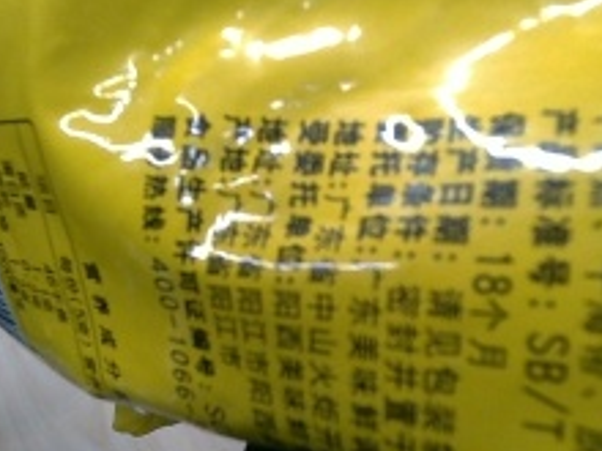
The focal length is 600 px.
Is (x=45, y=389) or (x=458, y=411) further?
(x=45, y=389)

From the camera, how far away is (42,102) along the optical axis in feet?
0.23

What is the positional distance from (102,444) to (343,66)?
0.23 metres

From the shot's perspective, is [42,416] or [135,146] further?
[42,416]

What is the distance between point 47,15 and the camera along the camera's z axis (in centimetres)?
6.8

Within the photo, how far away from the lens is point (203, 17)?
66 mm

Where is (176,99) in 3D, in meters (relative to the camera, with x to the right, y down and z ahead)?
(-0.013, -0.013, 0.065)

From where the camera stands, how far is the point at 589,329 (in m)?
0.05

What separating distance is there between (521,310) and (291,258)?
21mm

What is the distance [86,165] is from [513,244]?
0.148 ft

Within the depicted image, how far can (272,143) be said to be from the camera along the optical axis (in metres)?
0.06

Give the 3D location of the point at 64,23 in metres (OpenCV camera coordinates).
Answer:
(-0.026, -0.022, 0.068)

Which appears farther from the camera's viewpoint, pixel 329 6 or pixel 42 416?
pixel 42 416

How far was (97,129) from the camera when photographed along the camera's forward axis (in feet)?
0.22

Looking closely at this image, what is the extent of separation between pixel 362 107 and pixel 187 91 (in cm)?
1.9

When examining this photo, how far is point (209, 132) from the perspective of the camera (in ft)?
0.21

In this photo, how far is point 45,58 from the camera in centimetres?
6.9

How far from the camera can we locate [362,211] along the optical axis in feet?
0.18

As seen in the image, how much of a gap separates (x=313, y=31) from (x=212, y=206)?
0.02m

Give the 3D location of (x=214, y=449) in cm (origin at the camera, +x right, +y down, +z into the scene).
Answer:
(-3.5, 9.2, 24.0)
